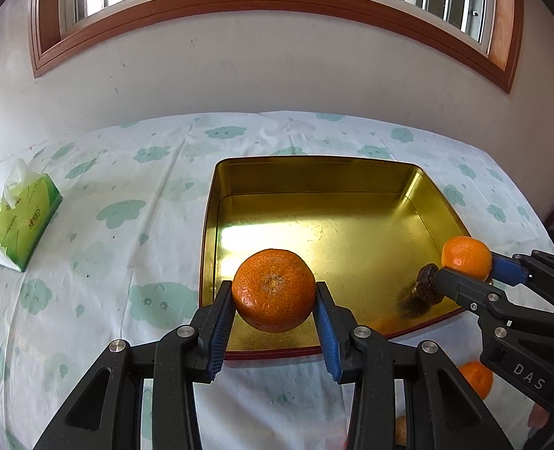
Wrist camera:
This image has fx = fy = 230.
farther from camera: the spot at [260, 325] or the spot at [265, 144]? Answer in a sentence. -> Of the spot at [260, 325] and the spot at [265, 144], the camera is farther from the spot at [265, 144].
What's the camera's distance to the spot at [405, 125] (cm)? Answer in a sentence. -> From the viewpoint of this photo, the spot at [405, 125] is 55.5cm away.
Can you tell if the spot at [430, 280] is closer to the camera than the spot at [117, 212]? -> Yes.
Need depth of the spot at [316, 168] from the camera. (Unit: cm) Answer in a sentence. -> The estimated depth of the spot at [316, 168] from the camera is 23.0cm.
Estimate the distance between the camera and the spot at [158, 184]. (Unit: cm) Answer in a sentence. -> The distance between the camera and the spot at [158, 184] comes out to 26.5cm.
